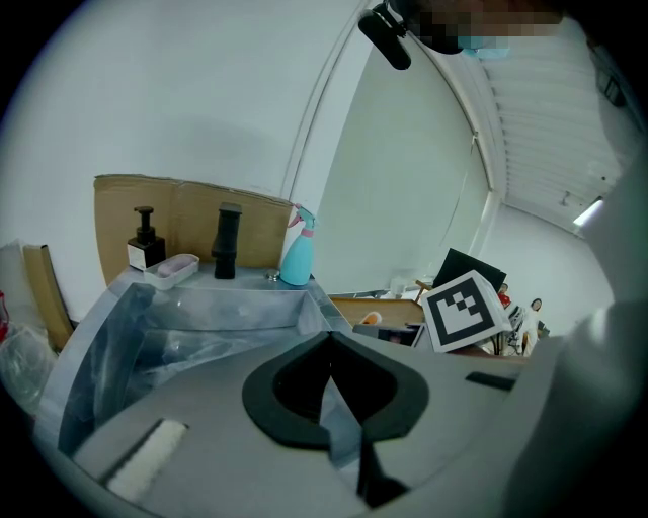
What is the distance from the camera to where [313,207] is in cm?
46.8

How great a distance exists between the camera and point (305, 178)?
0.420 metres

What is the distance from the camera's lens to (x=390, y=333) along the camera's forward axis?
0.171 meters

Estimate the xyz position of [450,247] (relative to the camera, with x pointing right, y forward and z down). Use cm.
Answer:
(181.3, 187.7, -15.5)

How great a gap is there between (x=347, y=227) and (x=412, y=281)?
1240mm

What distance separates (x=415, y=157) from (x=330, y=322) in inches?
44.98

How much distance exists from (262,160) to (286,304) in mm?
393

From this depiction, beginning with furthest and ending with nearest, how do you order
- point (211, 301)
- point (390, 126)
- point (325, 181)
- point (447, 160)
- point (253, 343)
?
point (447, 160) → point (390, 126) → point (325, 181) → point (253, 343) → point (211, 301)

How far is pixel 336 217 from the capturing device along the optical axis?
0.751 m

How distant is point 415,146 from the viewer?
2.603ft

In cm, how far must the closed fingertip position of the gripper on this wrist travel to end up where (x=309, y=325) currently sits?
28.2

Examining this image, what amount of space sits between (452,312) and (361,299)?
647 millimetres

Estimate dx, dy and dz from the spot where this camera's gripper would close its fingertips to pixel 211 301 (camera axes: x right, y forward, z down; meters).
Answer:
(-0.259, 0.171, 0.043)

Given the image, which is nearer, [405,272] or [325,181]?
[325,181]

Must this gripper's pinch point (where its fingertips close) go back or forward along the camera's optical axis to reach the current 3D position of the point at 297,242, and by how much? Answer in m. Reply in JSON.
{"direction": "forward", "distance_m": 0.270}

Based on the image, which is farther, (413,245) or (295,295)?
(413,245)

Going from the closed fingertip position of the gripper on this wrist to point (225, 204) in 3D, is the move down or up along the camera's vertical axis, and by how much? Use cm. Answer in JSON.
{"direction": "up", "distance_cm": 16.1}

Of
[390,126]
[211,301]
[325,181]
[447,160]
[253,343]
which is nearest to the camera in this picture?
[211,301]

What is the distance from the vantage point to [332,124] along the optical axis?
1.245 ft

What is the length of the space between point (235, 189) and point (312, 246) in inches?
9.92

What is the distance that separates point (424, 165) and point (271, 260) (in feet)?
4.009

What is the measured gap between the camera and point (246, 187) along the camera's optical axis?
1.215 ft

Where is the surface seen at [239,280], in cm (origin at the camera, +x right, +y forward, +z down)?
(-20.7, 33.6, 5.5)

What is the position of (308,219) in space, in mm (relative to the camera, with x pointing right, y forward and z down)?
(-44, 371, -97)

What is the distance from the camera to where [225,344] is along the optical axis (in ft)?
0.967

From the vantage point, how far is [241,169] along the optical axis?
345 millimetres

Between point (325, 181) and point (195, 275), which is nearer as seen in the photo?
point (195, 275)
